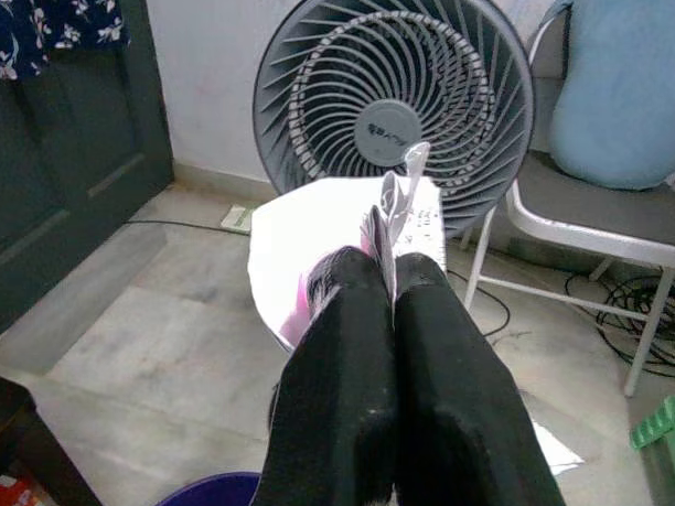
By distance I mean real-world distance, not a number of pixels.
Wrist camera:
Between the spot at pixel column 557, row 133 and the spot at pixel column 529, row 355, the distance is 20 inches.
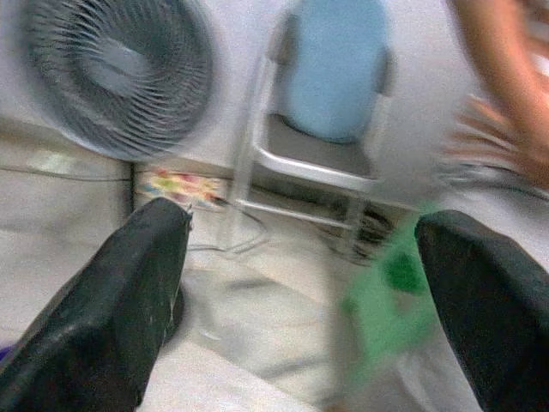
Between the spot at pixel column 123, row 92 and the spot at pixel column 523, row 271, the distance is 20 inches.
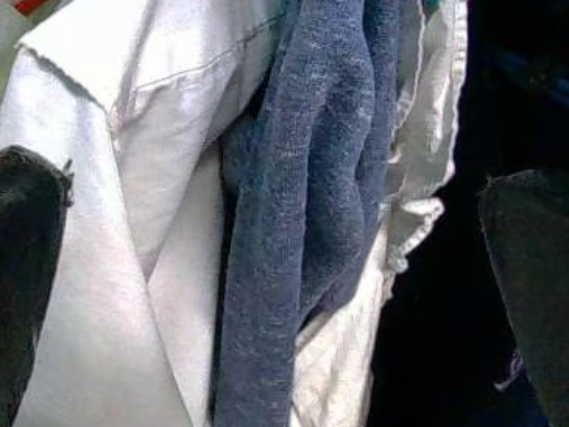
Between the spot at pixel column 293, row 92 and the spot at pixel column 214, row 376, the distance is 4 inches.
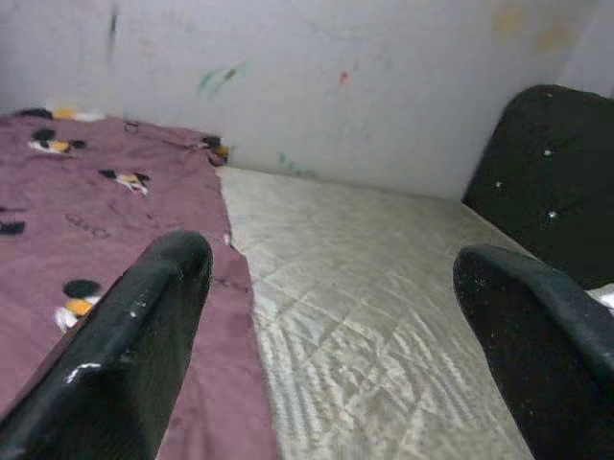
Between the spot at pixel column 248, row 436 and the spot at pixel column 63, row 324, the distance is 12 inches.
